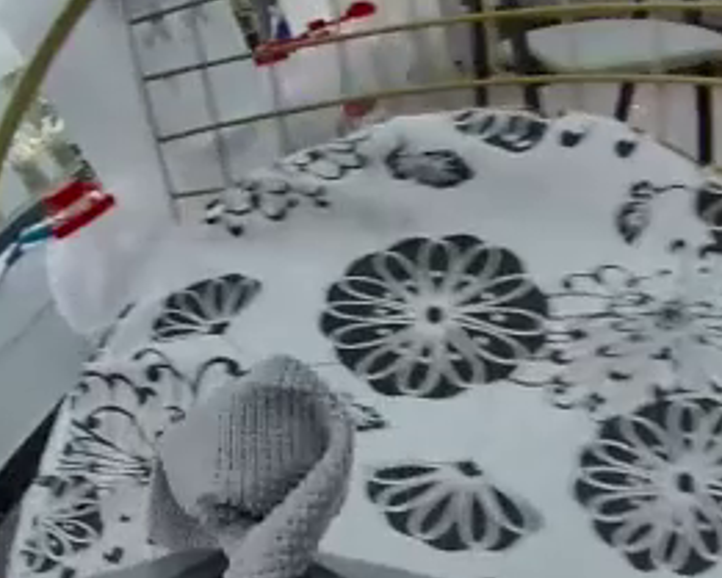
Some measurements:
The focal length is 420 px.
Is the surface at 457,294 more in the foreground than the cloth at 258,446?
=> No.
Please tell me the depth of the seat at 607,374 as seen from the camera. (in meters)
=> 0.172 m.
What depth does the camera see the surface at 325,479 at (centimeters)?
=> 8.8 cm.
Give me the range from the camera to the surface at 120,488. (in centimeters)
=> 16.5 cm.
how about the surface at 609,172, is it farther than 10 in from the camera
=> No.
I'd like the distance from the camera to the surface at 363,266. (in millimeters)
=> 223 mm.
